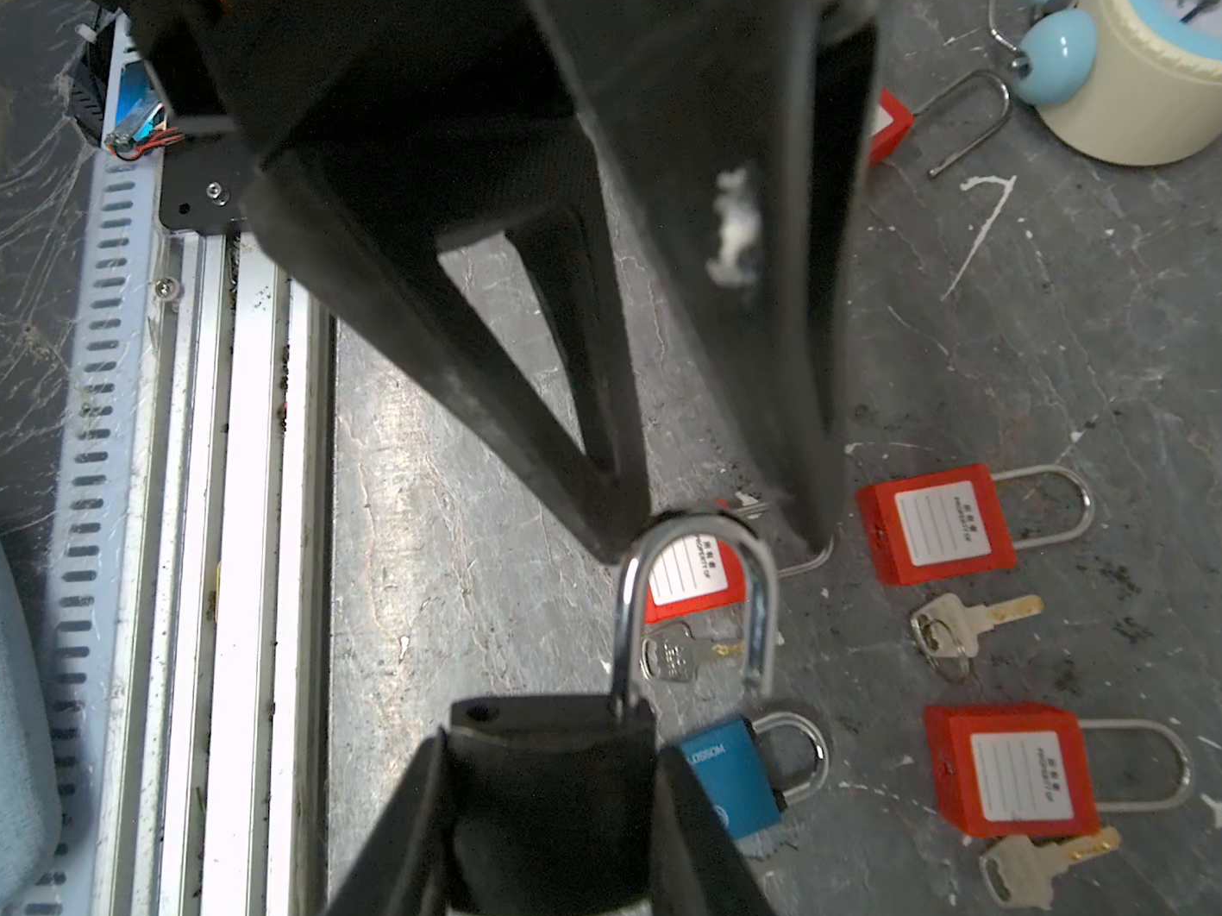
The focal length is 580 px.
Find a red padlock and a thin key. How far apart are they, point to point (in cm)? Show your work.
Red padlock: at (933, 521), depth ≈ 23.2 cm
Thin key: at (674, 655), depth ≈ 24.8 cm
Difference across the image ≈ 11.4 cm
Depth difference = 24.8 − 23.2 = 1.6 cm
Straight-line distance = √(difference across the image² + depth difference²) = √(11.4² + 1.6²) = 11.5 cm
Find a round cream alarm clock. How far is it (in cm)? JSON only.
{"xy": [1203, 3], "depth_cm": 23.6}
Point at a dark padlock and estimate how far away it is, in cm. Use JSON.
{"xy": [548, 758], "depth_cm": 8.6}
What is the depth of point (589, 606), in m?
0.256
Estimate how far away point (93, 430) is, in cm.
29.2
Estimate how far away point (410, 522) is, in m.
0.271
